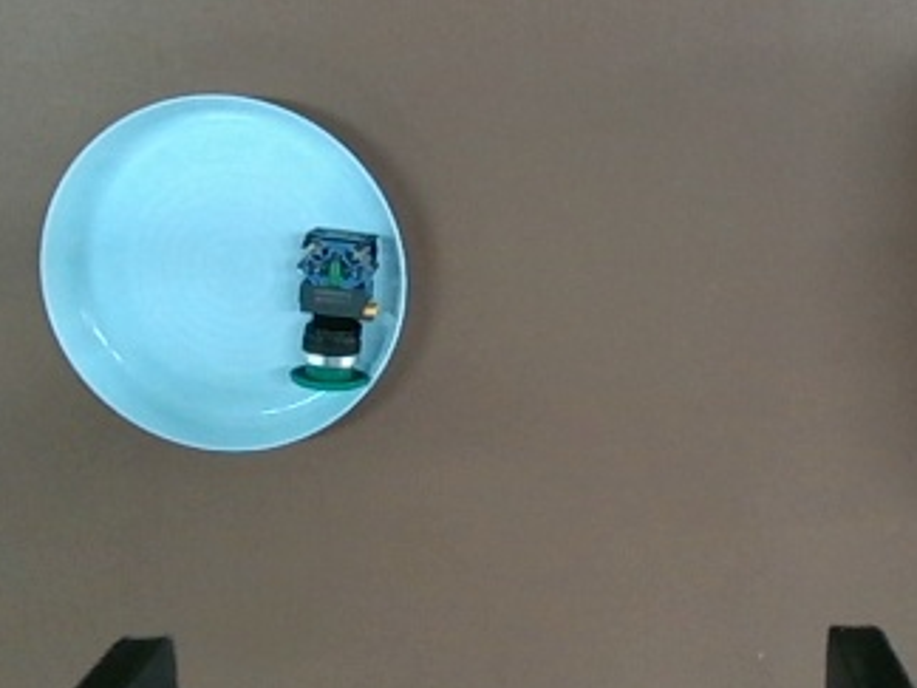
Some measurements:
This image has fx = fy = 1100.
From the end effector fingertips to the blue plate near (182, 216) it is 447 millimetres.
